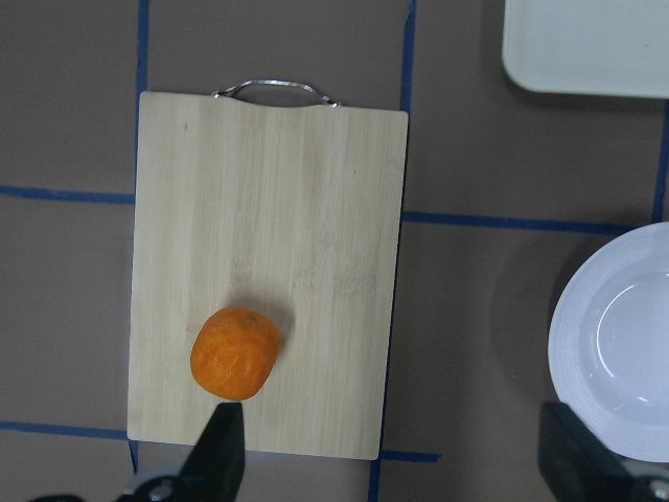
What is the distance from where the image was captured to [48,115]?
17.76 inches

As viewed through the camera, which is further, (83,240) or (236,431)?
(83,240)

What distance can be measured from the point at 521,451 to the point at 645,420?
0.386 ft

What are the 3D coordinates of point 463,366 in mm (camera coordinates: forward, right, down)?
(472, 123, 110)

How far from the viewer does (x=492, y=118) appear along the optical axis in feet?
1.46

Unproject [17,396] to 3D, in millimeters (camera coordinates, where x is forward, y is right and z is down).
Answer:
(483, -320, 144)

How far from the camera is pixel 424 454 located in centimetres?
48.2

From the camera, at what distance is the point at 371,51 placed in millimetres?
441

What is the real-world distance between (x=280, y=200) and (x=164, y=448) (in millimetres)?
276

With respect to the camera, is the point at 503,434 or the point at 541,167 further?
the point at 503,434

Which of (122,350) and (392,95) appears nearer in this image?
(392,95)

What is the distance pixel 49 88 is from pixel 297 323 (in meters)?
0.32

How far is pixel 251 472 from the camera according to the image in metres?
0.49

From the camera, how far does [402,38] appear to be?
43.9cm

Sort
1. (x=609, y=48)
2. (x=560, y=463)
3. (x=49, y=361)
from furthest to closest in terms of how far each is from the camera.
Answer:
(x=49, y=361)
(x=609, y=48)
(x=560, y=463)

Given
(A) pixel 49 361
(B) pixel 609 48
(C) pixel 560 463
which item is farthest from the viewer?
(A) pixel 49 361

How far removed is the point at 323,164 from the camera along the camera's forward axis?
43.9 cm

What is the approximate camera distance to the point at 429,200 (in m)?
0.46

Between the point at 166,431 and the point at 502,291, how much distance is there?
1.151ft

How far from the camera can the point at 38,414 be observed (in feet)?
1.59

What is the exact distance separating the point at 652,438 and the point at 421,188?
0.32m

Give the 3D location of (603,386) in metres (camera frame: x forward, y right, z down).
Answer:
(0.455, 0.251, 0.125)

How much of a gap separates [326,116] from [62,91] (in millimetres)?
248
